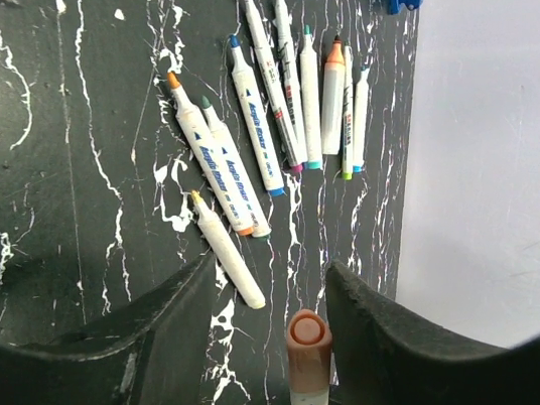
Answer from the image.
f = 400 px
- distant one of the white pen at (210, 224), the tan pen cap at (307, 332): The white pen.
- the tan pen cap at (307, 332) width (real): 1.2 centimeters.
